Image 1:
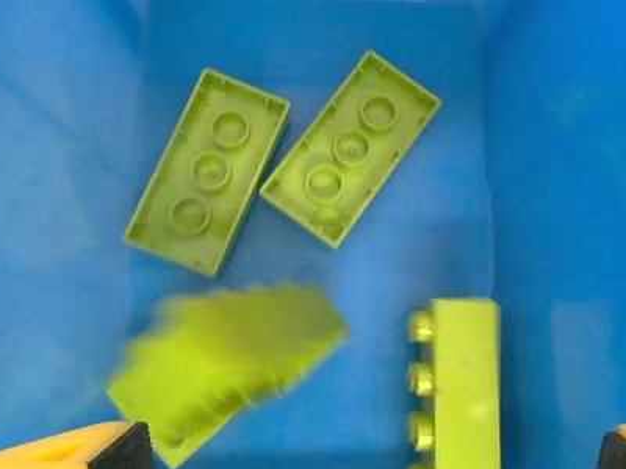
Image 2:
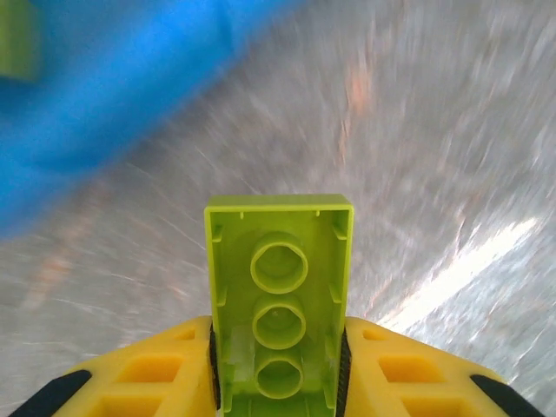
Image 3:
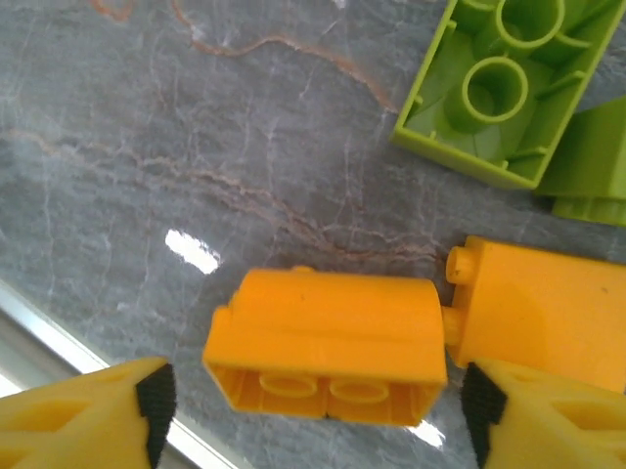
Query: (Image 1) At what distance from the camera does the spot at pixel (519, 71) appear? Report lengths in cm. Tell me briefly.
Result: It's roughly 18.8 centimetres from the lens.
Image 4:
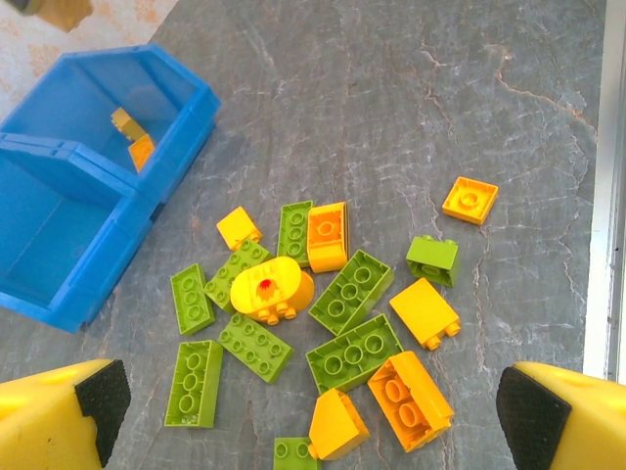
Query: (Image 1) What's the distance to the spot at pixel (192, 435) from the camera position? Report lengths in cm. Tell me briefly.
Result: Maybe 16.8 centimetres.
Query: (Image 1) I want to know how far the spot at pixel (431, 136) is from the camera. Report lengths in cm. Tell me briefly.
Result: 22.2 centimetres, roughly.
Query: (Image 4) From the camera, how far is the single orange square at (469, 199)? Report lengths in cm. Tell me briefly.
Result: Around 30.2 centimetres.
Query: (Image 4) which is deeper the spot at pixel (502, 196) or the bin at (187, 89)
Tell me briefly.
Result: The bin at (187, 89) is further.
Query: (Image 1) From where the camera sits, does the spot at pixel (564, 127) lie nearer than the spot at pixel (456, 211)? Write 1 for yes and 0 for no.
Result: 1
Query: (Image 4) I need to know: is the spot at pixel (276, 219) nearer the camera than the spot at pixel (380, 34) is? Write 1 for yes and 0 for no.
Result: 1
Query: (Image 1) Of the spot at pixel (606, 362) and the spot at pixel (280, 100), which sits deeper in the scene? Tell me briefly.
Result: The spot at pixel (280, 100) is further.
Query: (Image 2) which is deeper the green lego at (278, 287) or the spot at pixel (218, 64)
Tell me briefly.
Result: It's the spot at pixel (218, 64).
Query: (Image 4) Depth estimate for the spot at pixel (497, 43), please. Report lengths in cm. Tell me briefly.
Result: Close to 38.4 centimetres.
